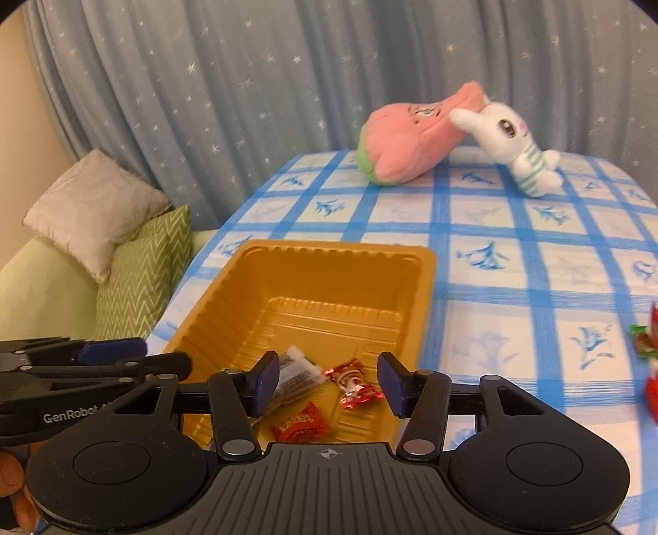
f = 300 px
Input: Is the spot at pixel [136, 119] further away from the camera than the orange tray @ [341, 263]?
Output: yep
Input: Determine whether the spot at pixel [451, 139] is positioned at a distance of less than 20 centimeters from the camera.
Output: nope
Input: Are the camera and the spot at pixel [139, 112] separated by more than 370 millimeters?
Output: yep
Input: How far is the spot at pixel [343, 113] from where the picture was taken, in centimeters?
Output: It's roughly 65.5 centimeters from the lens.
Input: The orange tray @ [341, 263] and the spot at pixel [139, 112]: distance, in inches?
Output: I'd say 37.8 inches.
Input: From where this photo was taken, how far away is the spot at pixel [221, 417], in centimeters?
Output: It's about 6.8 centimeters away.
